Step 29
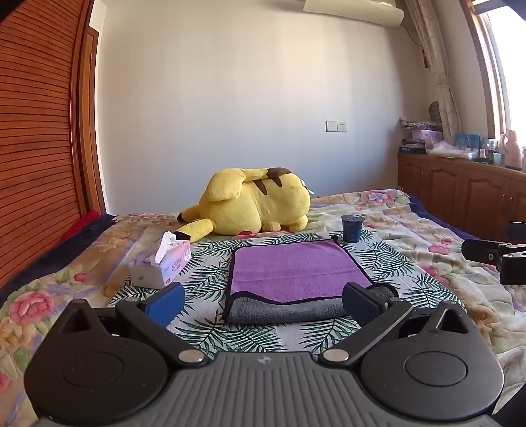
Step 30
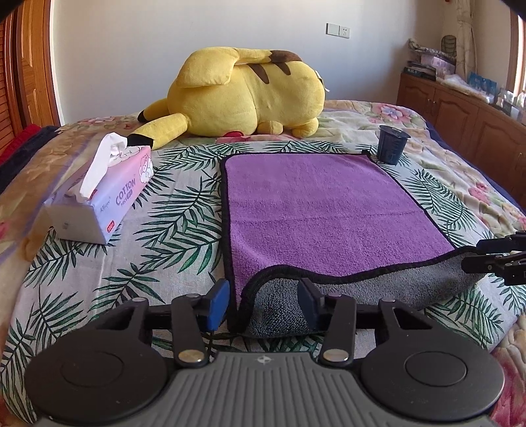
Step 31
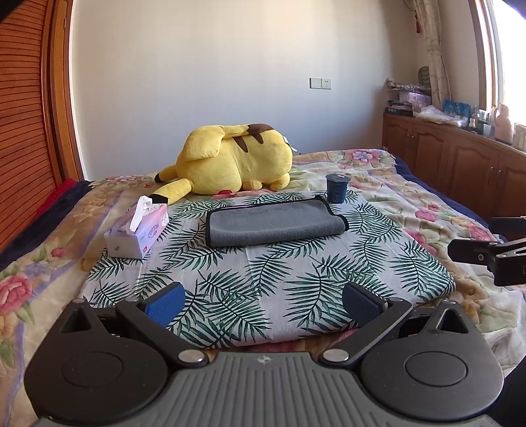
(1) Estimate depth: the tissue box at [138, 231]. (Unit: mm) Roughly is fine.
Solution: roughly 422 millimeters
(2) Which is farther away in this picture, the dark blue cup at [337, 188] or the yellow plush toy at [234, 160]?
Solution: the yellow plush toy
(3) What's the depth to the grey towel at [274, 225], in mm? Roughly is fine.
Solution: roughly 514 millimeters
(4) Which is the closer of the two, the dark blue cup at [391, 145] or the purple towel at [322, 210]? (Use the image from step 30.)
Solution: the purple towel
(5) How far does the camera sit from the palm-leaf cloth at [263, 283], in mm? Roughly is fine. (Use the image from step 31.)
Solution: roughly 378 millimeters
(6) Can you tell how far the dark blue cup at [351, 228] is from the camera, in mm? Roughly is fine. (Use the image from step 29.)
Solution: roughly 648 millimeters
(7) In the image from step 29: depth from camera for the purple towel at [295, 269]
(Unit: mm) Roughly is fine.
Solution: roughly 524 millimeters
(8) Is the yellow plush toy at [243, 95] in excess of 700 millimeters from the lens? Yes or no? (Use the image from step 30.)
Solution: no
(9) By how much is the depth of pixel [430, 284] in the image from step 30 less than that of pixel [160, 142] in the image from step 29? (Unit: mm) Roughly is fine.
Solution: 1477 millimeters
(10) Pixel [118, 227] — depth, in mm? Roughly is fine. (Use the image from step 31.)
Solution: roughly 433 millimeters
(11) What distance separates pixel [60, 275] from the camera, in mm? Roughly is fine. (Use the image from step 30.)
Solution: roughly 187 millimeters
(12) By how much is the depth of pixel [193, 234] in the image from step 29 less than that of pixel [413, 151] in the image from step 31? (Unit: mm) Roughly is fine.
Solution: 759 millimeters
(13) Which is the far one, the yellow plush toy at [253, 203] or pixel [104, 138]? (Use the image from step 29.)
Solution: pixel [104, 138]
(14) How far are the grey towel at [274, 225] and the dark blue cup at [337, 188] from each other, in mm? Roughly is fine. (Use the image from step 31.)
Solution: roughly 226 millimeters
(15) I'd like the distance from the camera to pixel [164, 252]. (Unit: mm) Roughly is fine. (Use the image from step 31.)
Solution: roughly 462 millimeters
